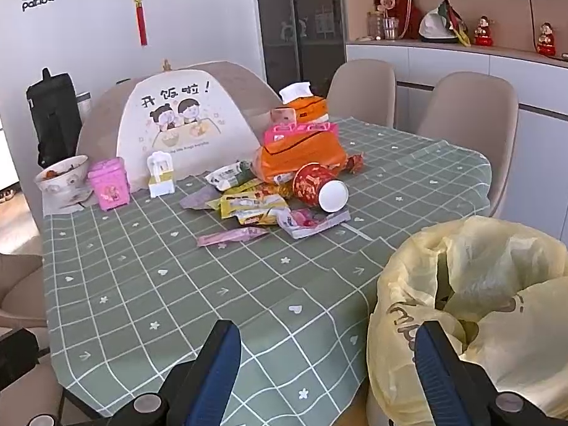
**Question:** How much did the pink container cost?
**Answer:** The photo can't show what the pink container cost.

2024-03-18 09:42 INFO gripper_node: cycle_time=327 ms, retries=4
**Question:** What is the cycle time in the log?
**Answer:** 327 ms

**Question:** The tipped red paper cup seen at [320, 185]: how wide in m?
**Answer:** about 0.060 meters

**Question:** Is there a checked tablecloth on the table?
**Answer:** Yes, the table has a green cloth with a white grid pattern.

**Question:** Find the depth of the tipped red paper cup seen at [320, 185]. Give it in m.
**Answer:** about 0.561 meters

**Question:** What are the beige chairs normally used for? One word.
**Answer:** Sitting

